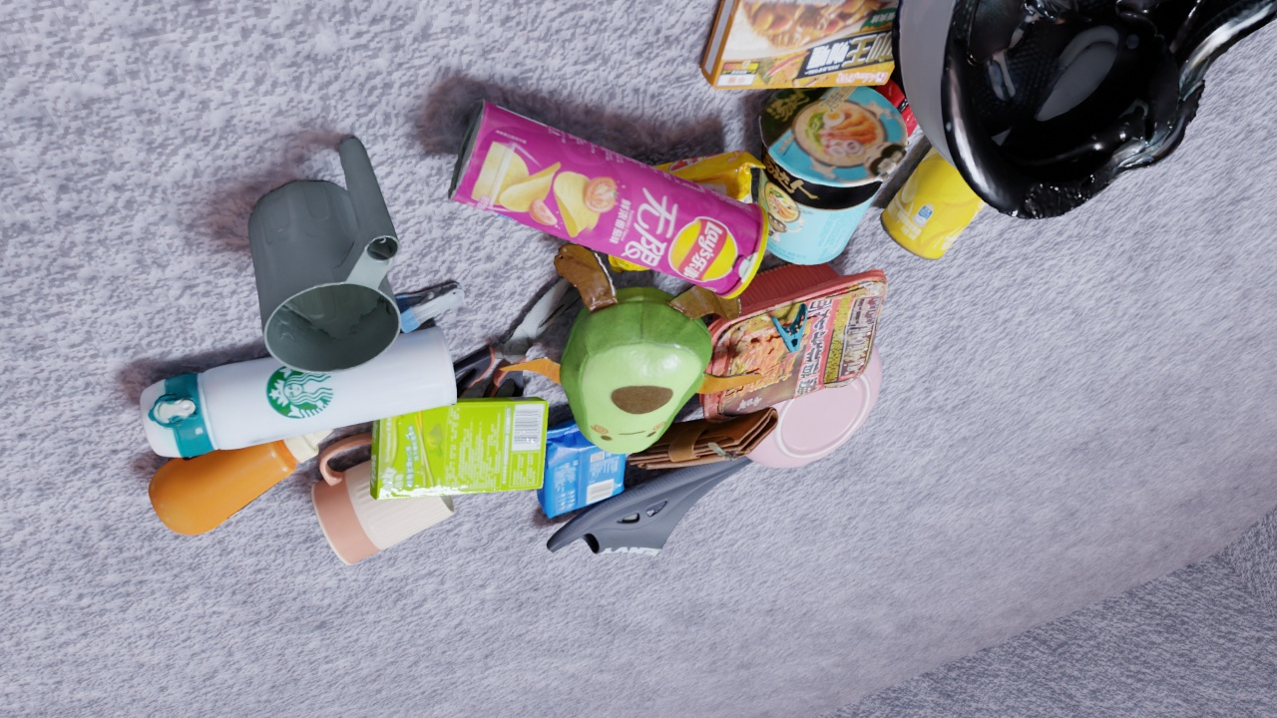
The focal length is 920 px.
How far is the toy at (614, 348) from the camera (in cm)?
78.5
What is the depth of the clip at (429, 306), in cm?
72.1
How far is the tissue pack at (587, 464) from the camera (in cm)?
95.5
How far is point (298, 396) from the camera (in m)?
0.67
